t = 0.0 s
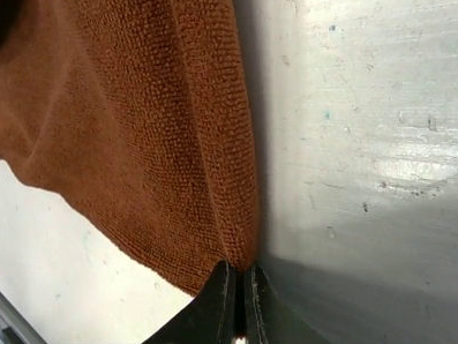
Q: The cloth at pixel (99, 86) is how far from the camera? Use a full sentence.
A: The distance between the lens and the cloth at pixel (99, 86) is 6.4 inches.
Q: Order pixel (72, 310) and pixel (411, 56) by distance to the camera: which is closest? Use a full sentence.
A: Of pixel (72, 310) and pixel (411, 56), the one in front from the camera's view is pixel (411, 56).
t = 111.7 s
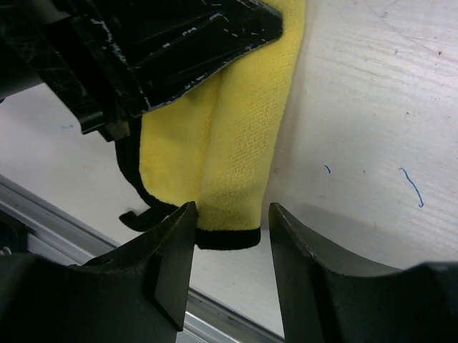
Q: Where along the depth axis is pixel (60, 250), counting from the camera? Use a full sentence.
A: Pixel (60, 250) is at a depth of 10.9 inches.
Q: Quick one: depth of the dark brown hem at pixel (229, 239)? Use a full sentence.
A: In camera coordinates, the dark brown hem at pixel (229, 239) has a depth of 6.2 inches.
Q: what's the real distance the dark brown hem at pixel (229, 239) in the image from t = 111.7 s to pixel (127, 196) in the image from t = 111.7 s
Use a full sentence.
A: The Euclidean distance from the dark brown hem at pixel (229, 239) in the image from t = 111.7 s to pixel (127, 196) in the image from t = 111.7 s measures 4.4 inches.
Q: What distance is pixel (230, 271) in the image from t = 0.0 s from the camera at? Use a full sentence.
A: The camera sees pixel (230, 271) in the image from t = 0.0 s at a depth of 5.1 inches.
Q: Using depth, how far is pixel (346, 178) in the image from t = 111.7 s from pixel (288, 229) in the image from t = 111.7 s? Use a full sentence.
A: Measured in 3D, the distance from pixel (346, 178) in the image from t = 111.7 s to pixel (288, 229) in the image from t = 111.7 s is 3.0 inches.
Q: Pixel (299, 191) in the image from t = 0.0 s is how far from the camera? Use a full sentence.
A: From where the picture was taken, pixel (299, 191) in the image from t = 0.0 s is about 4.9 inches away.
